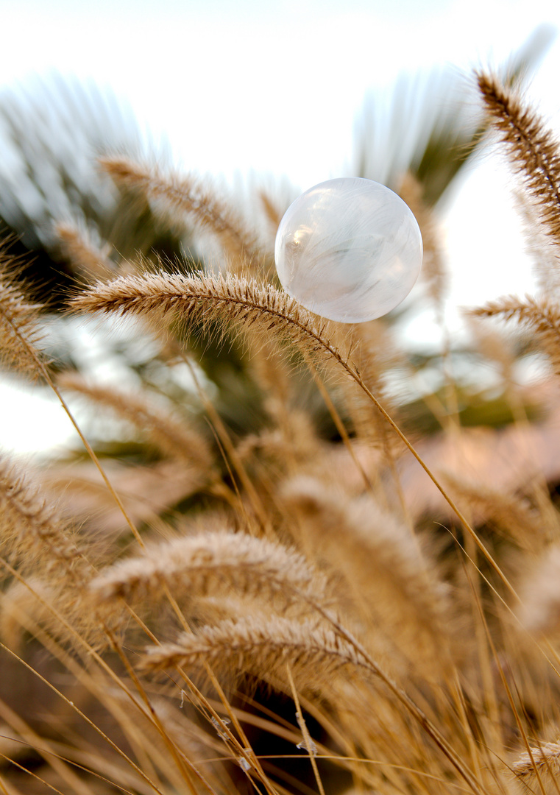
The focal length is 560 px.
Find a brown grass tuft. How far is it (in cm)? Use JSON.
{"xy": [211, 570], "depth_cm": 17.3}
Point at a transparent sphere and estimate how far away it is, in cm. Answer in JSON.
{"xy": [349, 250], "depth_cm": 18.5}
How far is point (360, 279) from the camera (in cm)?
18.9
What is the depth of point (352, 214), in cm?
18.6
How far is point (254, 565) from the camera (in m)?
0.184
